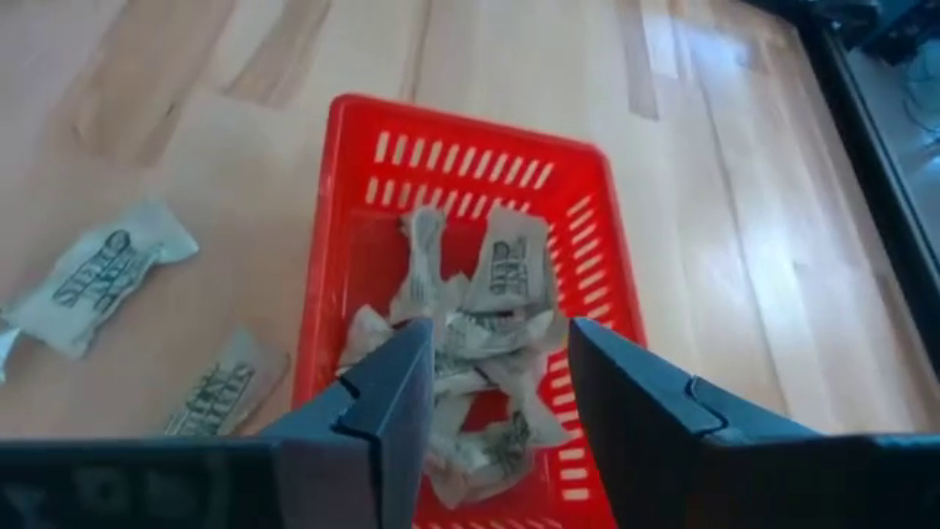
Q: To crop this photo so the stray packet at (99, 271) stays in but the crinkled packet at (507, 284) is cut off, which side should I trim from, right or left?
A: right
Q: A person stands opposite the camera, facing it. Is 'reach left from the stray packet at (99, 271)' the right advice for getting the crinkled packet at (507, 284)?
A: yes
